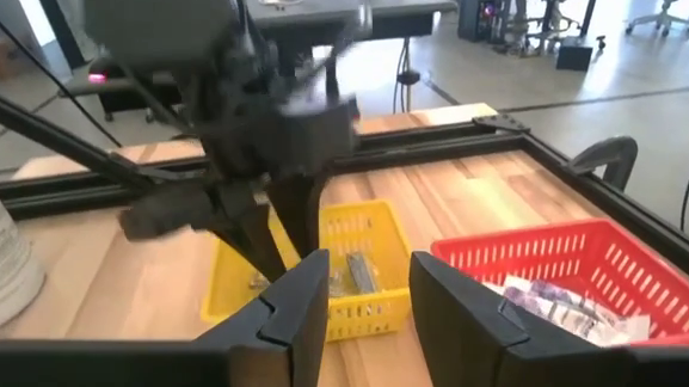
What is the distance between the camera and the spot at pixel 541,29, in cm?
roughly 400 centimeters
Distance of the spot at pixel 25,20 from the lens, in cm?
roughly 374 centimeters
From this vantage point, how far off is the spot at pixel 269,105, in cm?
roughly 23 centimeters
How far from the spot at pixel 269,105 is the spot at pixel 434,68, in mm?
roughly 3907 millimeters
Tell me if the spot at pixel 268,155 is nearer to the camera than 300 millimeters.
yes
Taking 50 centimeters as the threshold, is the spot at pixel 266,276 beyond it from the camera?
no
